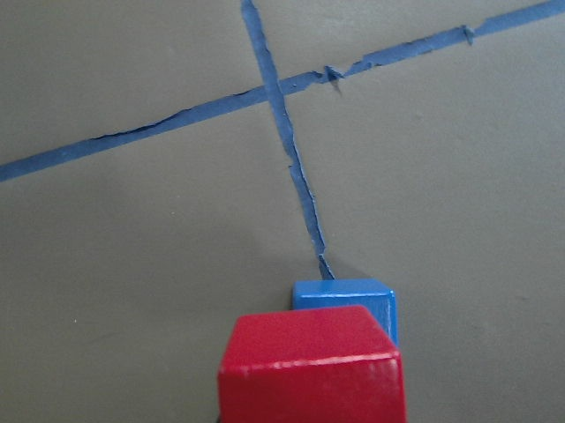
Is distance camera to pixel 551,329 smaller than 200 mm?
nope
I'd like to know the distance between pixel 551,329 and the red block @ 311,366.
202 mm
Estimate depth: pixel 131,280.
252 mm
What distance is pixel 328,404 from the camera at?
118 mm
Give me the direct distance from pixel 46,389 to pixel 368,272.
209 mm
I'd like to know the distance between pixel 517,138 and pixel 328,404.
213 mm
